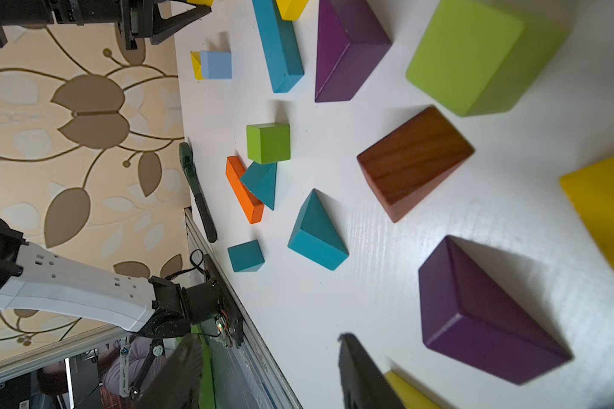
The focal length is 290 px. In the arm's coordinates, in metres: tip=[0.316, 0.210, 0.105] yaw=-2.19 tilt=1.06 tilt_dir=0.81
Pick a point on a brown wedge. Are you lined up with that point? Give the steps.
Brown wedge: pixel (413, 162)
Spot straight below the gripper: (432, 271)
Error right in the picture ≈ -0.014 m
Error up in the picture ≈ 0.048 m
Picture right, in the arm's axes = (cos(yaw), sin(yaw)) = (cos(-2.19), sin(-2.19)) = (-0.580, -0.814)
Picture up, in the arm's axes = (-sin(yaw), cos(yaw)) = (0.814, -0.580)
Move = error right × picture right + error up × picture up = -0.014 × (-0.580, -0.814) + 0.048 × (0.814, -0.580) = (0.047, -0.016) m
Target = tip + move = (0.316, 0.210) + (0.047, -0.016) = (0.363, 0.194) m
Length of the move = √(0.047² + (-0.016)²) = 0.050 m
Lined up (within 0.02 m)? 0.050 ≥ 0.02, so no
